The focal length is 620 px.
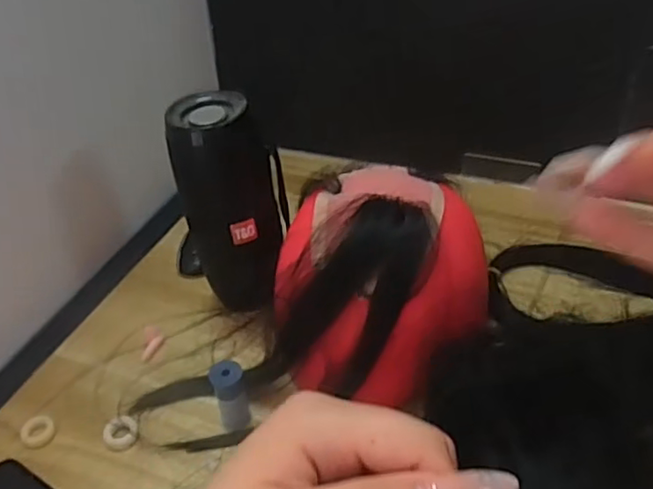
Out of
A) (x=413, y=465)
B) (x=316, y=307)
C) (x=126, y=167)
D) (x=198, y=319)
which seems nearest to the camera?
(x=413, y=465)

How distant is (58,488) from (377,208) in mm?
277

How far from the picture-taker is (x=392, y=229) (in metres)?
0.405

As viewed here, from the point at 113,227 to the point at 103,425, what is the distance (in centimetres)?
21.5

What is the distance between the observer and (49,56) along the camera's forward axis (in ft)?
1.782

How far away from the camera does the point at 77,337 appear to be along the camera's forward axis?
1.692 ft

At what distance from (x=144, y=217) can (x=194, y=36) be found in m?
0.198

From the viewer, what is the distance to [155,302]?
1.780ft

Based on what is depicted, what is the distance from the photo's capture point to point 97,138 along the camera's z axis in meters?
0.579

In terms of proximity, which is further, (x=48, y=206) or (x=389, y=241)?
(x=48, y=206)

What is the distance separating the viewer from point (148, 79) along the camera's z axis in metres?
0.613

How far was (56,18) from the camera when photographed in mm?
546

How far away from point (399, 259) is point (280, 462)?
0.225m

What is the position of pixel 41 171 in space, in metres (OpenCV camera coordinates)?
(-0.248, -0.064, 0.535)

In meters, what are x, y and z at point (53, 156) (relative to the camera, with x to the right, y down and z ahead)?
(-0.242, -0.078, 0.545)

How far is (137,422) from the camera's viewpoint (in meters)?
0.439

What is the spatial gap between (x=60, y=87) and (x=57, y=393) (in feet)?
0.882

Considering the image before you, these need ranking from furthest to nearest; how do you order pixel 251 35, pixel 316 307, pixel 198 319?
pixel 251 35
pixel 198 319
pixel 316 307

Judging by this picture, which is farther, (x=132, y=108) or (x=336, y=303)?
(x=132, y=108)

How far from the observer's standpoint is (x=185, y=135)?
44.3cm

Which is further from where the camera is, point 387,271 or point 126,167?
point 126,167

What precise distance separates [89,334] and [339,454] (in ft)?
1.253

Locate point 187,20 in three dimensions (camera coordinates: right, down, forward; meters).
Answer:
(-0.143, -0.230, 0.633)
